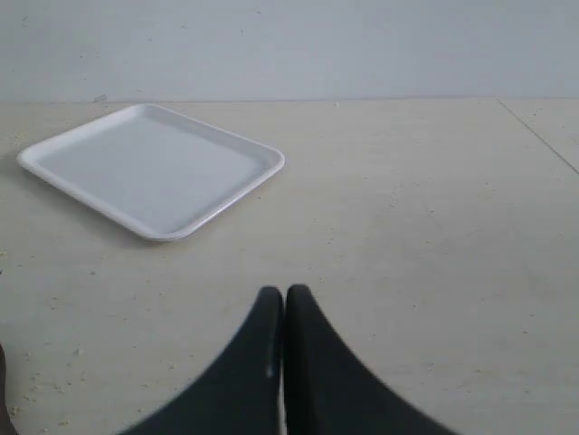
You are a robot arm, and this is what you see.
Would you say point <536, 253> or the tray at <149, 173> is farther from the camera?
tray at <149, 173>
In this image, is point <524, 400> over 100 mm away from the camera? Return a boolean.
True
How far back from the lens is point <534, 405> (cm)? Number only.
28.5
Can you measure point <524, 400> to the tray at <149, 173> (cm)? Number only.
40.1
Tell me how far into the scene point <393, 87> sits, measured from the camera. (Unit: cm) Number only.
67.9
